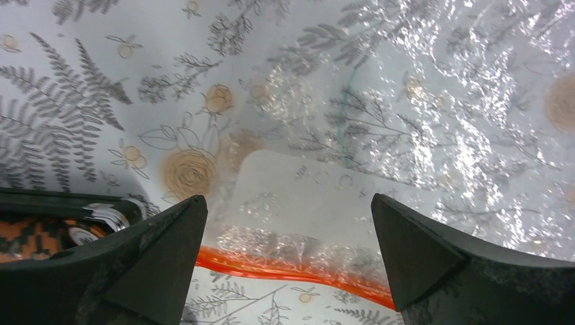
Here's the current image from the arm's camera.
Prompt: Is it the spot at pixel (329,94) or the spot at pixel (359,292) that's closer to the camera?
A: the spot at pixel (329,94)
B: the spot at pixel (359,292)
Response: A

Prompt: Find the depth of the spot at pixel (288,138).
A: 4.7 centimetres
B: 12.2 centimetres
C: 19.7 centimetres
D: 7.5 centimetres
Response: C

Prompt: Could you tell me how far apart the white label @ (304,197) and the spot at pixel (454,72) really are?
A: 48.9 centimetres
B: 12.7 centimetres
C: 25.0 centimetres
D: 6.5 centimetres
Response: B

Prompt: Give the depth of the zipper @ (285,267) relative to the camera.
A: 33.4 centimetres
B: 21.7 centimetres
C: 14.1 centimetres
D: 9.2 centimetres
Response: B

